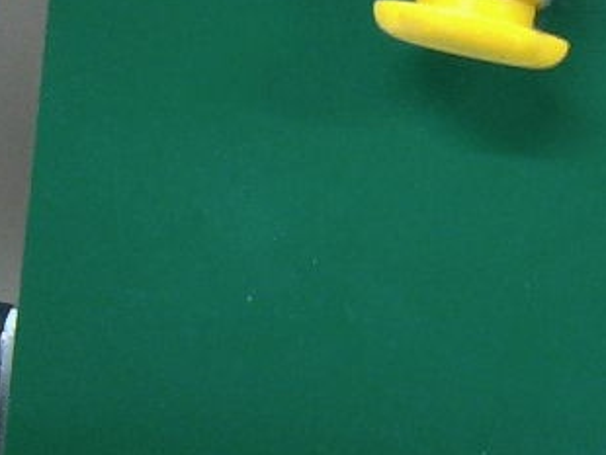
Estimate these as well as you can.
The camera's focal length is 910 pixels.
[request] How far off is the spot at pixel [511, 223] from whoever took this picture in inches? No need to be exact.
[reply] About 8 inches.
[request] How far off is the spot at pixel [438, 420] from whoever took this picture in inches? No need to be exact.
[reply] About 9 inches.
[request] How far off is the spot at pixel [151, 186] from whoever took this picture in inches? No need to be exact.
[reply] About 8 inches.
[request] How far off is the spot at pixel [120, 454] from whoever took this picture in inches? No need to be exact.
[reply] About 9 inches.
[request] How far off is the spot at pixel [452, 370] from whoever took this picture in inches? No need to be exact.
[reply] About 8 inches.
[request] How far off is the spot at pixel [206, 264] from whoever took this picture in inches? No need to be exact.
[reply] About 8 inches.
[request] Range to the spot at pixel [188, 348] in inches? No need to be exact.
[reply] About 9 inches.
